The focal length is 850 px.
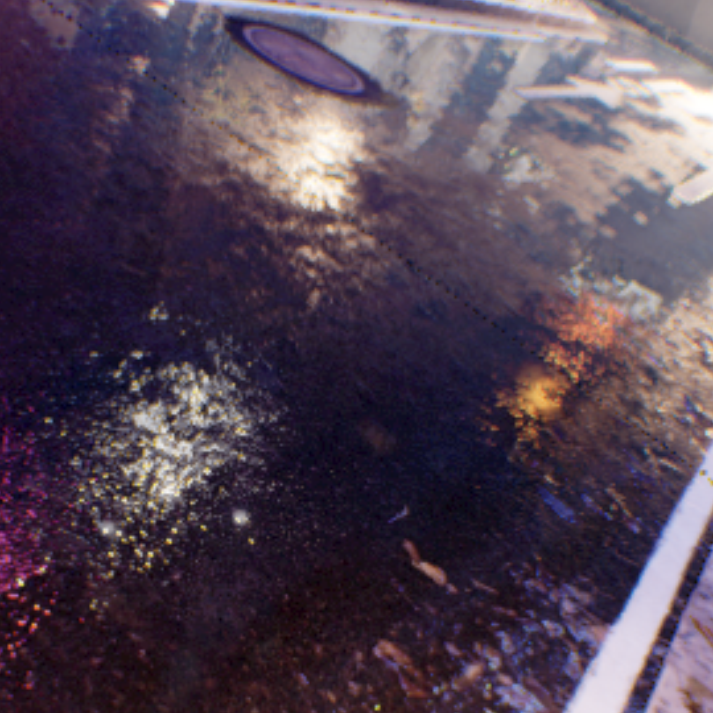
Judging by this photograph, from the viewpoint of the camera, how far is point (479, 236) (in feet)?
18.9

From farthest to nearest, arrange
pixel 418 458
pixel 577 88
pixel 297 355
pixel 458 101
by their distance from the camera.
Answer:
pixel 577 88 → pixel 458 101 → pixel 297 355 → pixel 418 458

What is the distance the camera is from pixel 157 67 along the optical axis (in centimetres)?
560

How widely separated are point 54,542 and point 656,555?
96.9 inches

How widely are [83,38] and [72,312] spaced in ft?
9.91

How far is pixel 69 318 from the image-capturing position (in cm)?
299

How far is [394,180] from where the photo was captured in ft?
19.3

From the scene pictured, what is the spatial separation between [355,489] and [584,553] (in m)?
0.99

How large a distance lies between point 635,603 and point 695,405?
219 centimetres

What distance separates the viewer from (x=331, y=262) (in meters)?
4.39

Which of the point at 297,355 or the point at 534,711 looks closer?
the point at 534,711

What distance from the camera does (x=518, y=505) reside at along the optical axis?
3334 mm

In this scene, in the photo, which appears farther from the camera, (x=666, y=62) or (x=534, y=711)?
(x=666, y=62)

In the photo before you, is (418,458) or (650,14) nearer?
(418,458)

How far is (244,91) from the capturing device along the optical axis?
5997mm

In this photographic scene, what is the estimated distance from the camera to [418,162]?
6.47 metres

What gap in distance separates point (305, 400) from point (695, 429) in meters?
2.54

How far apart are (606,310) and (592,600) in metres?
2.98

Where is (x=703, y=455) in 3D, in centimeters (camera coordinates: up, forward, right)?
(-55, 454, 176)

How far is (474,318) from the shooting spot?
4.64 meters

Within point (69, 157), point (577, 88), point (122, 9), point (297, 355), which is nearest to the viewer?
point (297, 355)

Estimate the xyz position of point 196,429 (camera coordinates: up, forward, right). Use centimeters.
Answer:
(-25, 280, -54)

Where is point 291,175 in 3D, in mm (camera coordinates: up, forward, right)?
(992, 5127, -400)
